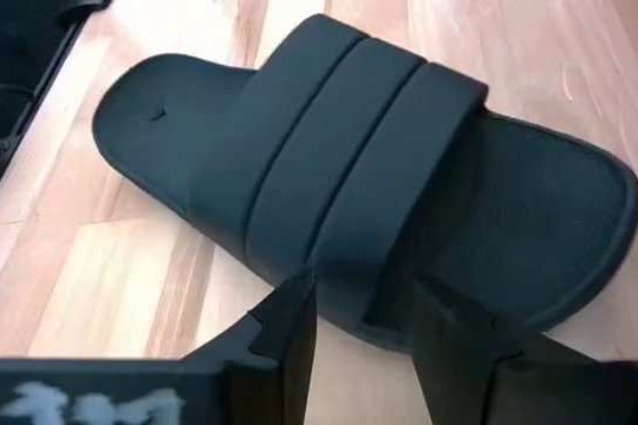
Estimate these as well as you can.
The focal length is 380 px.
Would the ribbed strap at (353, 177) remain out ahead of the end effector after it moves 30 mm forward? (Y/N)
N
What left/right and up/down correction puts the ribbed strap at (353, 177) dead ahead of the jaws?
left: 1 mm and up: 27 mm
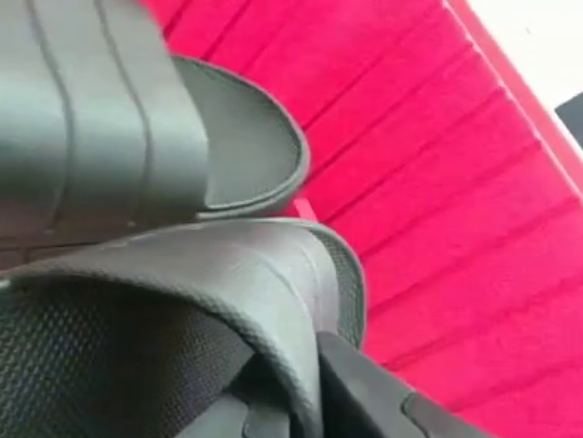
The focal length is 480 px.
What left/right and up/down correction puts the black wide-strap slide at (151, 315) dead ahead of the jaws?
left: 36 mm and up: 3 mm
